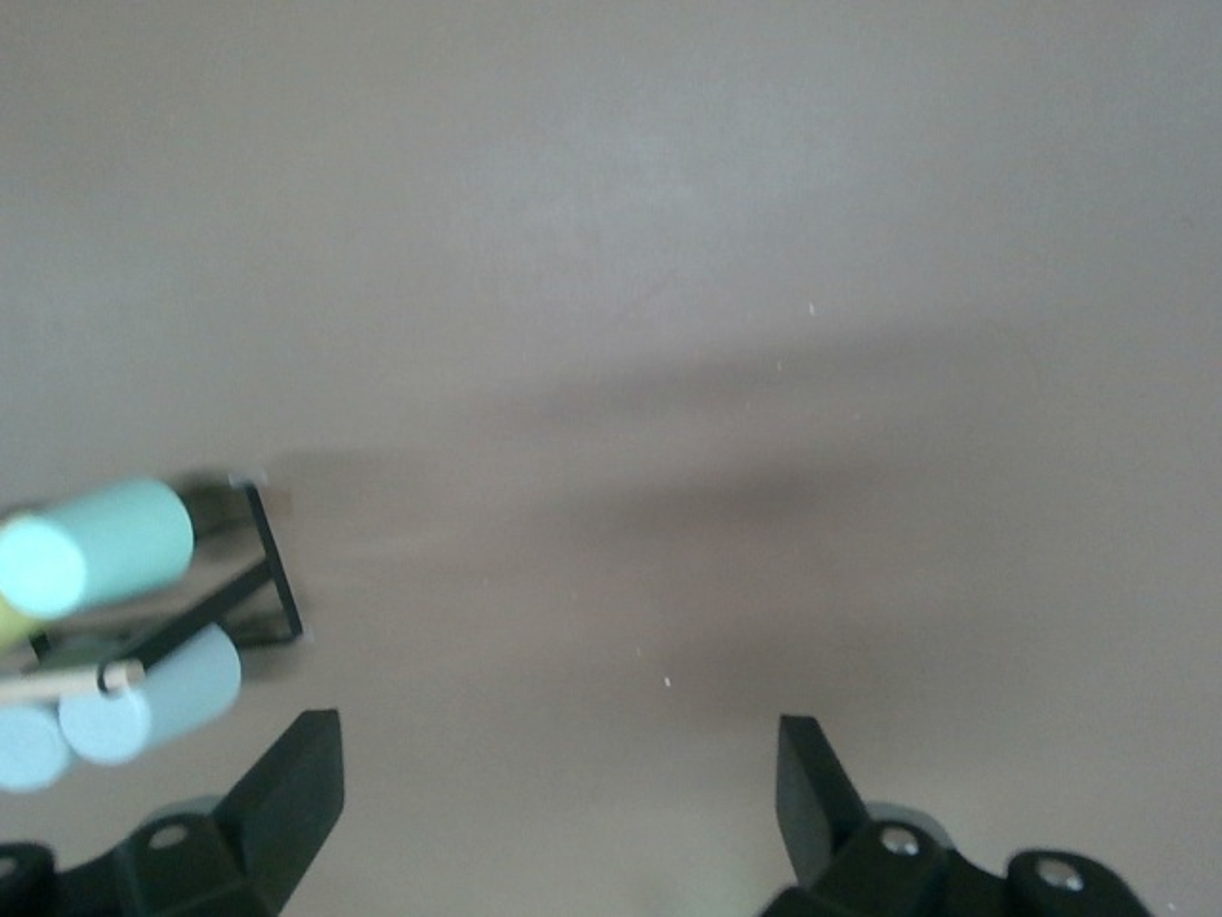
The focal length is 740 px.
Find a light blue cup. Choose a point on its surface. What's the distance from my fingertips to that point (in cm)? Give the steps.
Where the fingertips would meet: at (567, 730), depth ~ 16.4 cm
Light blue cup: at (117, 543), depth ~ 43.7 cm
Forward = object depth - fingertip depth = 43.7 - 16.4 = 27.3 cm
Right of the fingertips ~ -28.7 cm
Down from the fingertips ~ -1.1 cm
Distance = sqrt(forward**2 + right**2 + down**2) = sqrt(27.3**2 + (-28.7)**2 + (-1.1)**2) = 39.6 cm
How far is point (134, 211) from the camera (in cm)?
51.6
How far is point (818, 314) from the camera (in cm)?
49.4
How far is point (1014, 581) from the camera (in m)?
0.530
